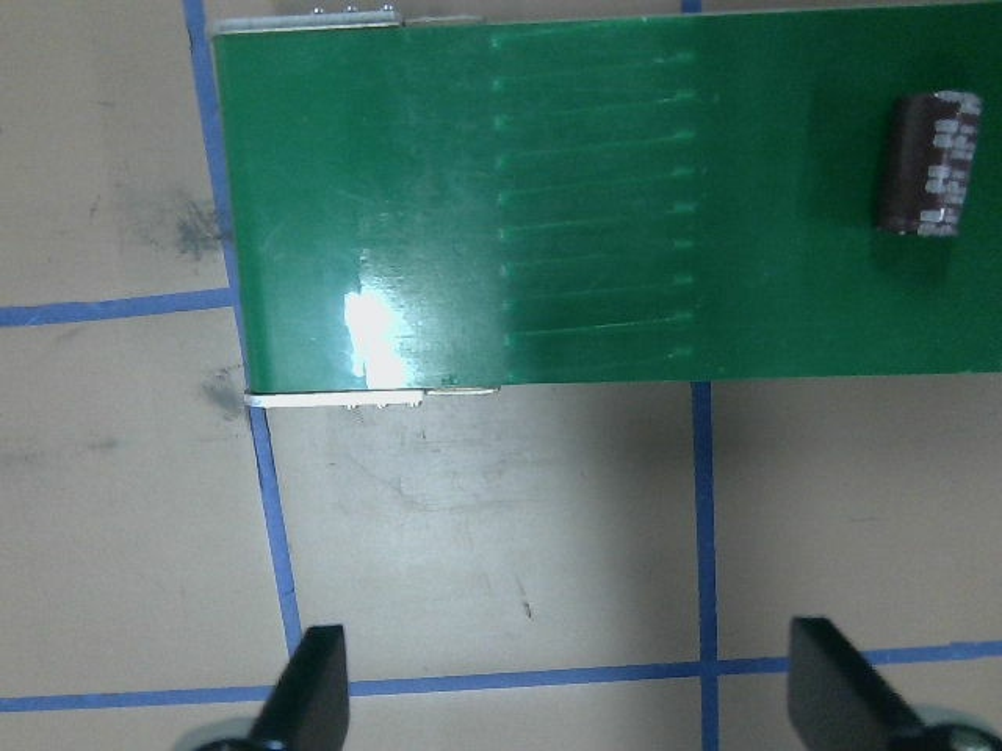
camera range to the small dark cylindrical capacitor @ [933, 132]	11.4 inches
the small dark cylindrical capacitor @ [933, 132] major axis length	2.2 inches
